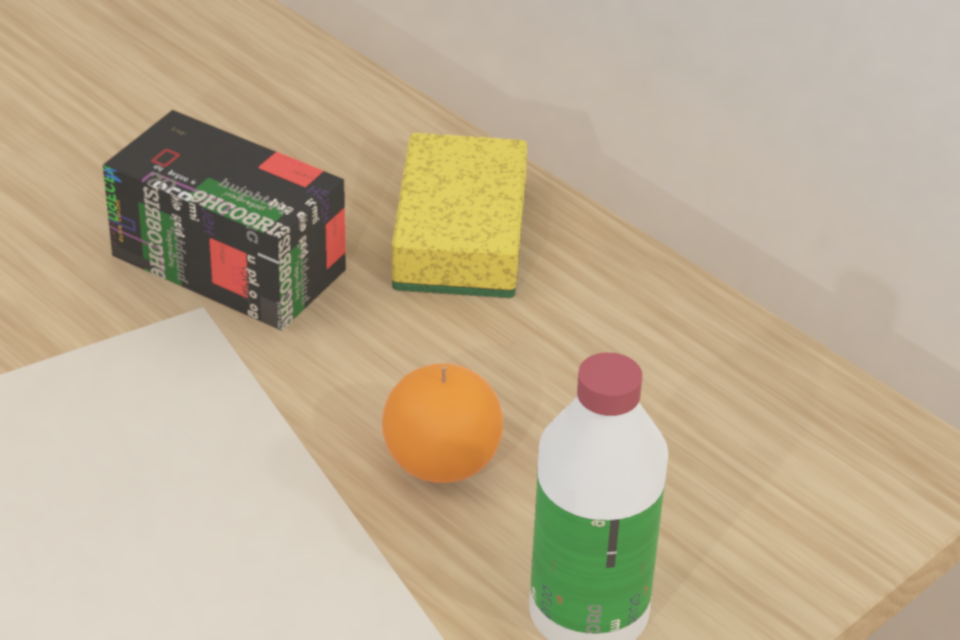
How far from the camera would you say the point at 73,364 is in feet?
4.10

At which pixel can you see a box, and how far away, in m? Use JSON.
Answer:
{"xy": [226, 218], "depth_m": 1.245}

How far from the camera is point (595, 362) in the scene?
102.1 centimetres

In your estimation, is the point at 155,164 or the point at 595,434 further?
the point at 155,164

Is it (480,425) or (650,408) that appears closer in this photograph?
(480,425)

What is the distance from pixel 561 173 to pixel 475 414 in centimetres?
45.3

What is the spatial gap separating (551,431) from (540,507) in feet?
0.14

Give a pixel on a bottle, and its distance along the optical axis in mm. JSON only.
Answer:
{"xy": [598, 508], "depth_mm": 1031}

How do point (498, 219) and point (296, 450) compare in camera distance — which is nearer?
point (296, 450)

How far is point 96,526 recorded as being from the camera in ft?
3.79

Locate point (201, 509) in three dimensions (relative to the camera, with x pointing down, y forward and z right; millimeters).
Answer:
(101, 1166, -149)

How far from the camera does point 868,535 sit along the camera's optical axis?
1.17 meters

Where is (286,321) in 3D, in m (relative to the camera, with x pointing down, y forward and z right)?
(0.001, 1.277, -0.113)

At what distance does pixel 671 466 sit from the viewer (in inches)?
47.30

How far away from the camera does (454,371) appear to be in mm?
1167

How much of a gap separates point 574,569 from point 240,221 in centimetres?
31.1

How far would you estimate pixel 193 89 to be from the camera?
145.9cm

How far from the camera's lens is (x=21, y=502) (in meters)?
1.17

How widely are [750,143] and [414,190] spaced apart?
235 millimetres
